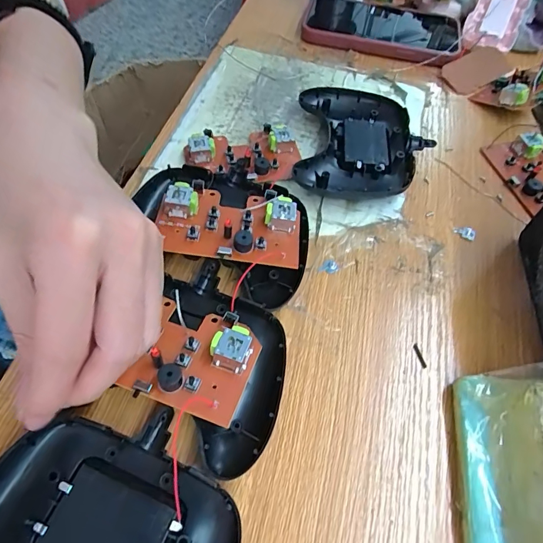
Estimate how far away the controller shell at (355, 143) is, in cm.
32.5
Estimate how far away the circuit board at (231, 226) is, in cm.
25.3
